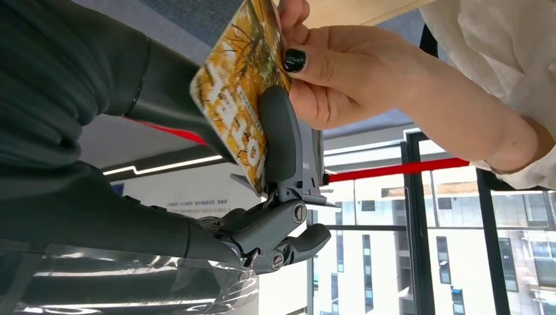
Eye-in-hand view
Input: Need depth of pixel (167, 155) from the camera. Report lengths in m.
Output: 4.84
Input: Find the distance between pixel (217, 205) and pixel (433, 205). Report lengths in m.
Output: 2.71
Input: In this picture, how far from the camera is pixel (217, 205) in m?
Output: 3.73
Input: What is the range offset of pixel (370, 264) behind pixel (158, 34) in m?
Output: 1.93
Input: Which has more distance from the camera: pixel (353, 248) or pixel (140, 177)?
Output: pixel (140, 177)
